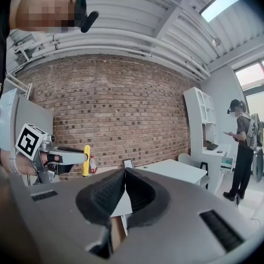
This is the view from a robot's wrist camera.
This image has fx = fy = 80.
> depth of the screwdriver near (86, 160)
Roughly is fine.
about 8 inches
> please estimate depth for the spot at pixel (172, 147)
Roughly is fine.
about 51 inches
> Estimate, in the real 3D scene, the distance from the spot at pixel (95, 75) to the screwdriver near (86, 160). Roughly is fine.
about 50 inches
> distance camera the spot at pixel (85, 115)
Roughly is fine.
about 35 inches
> dist the spot at pixel (172, 147) to the spot at pixel (153, 122)? Roughly is fine.
about 22 inches
> Please tell me the depth of the spot at pixel (114, 119) as seen from the camera. Roughly is fine.
about 40 inches
